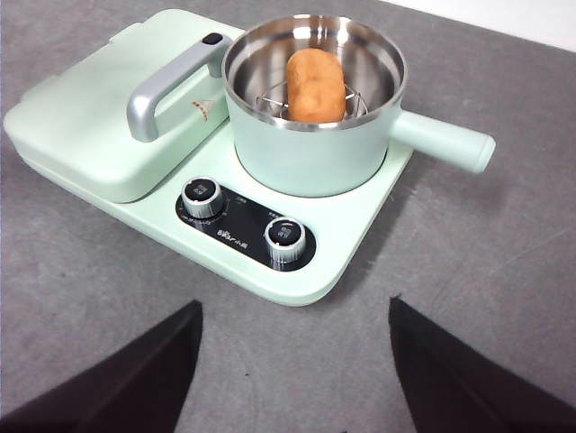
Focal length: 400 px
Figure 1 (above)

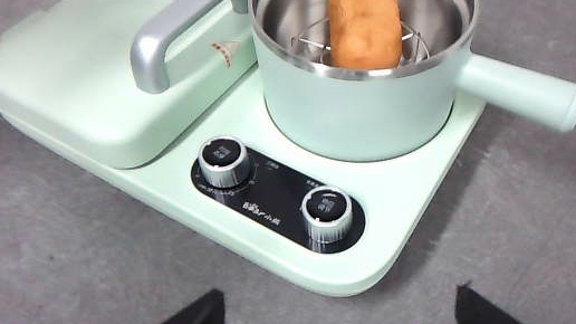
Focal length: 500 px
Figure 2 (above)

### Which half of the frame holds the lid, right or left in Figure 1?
Left.

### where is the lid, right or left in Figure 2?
Left.

